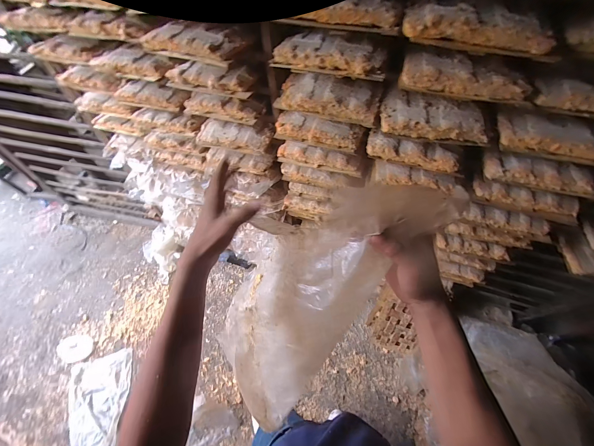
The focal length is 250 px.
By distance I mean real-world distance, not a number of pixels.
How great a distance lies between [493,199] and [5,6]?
1.44 meters

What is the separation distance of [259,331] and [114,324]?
142.0cm

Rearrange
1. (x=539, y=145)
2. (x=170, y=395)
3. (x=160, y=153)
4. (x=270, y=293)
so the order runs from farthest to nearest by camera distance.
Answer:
(x=160, y=153)
(x=539, y=145)
(x=270, y=293)
(x=170, y=395)

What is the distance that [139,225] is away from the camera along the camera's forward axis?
5.949 ft

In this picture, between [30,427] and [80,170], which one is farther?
[80,170]

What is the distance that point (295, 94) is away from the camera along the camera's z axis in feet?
1.95

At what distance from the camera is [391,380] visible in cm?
121.4

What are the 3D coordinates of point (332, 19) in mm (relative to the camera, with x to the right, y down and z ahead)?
(63, -363, 453)

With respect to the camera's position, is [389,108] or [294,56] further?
[389,108]

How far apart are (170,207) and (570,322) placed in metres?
1.84

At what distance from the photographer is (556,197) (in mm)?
615

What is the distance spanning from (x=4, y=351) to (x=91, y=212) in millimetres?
923

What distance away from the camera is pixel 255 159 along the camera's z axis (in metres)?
0.83

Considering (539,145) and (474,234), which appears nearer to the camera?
(539,145)

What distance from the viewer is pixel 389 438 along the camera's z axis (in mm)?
1085

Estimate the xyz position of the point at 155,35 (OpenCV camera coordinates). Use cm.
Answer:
(-31.5, -41.6, 56.4)

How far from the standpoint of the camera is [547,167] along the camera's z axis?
1.873ft

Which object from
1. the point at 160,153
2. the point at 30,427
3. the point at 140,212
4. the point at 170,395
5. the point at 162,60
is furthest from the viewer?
the point at 140,212

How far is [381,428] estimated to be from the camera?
1.11 m

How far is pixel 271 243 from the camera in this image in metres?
0.48

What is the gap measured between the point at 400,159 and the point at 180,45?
55.6 cm

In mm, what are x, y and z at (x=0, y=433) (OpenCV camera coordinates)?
(-1365, 967, 1164)

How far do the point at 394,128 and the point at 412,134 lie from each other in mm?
41
